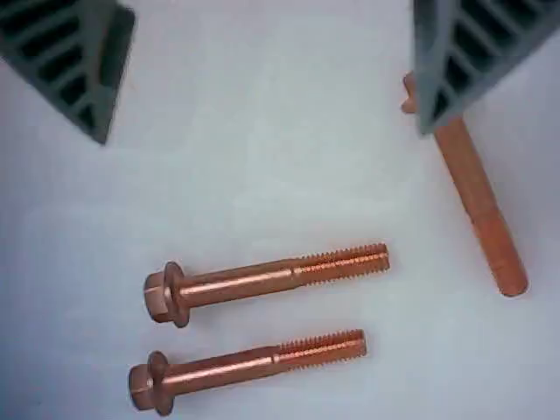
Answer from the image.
[request] is the camera less than 15cm away from the point at (x=557, y=80)
[a] Yes [b] No
[reply] [b]
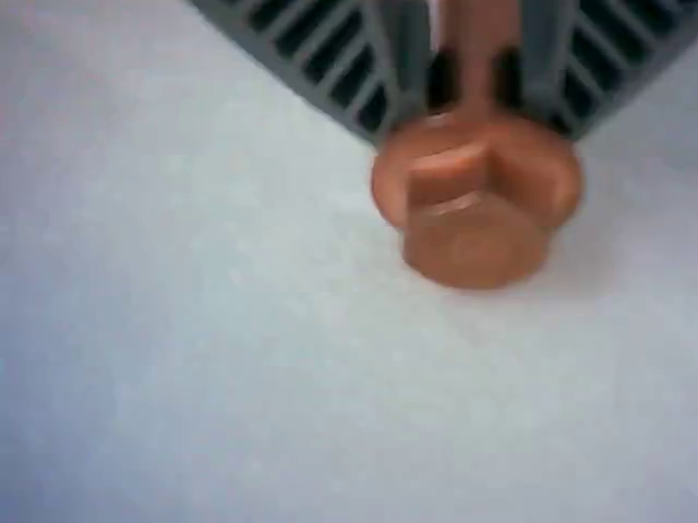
[request] is the camera less than 20cm away from the point at (x=625, y=132)
[a] Yes [b] No
[reply] [a]
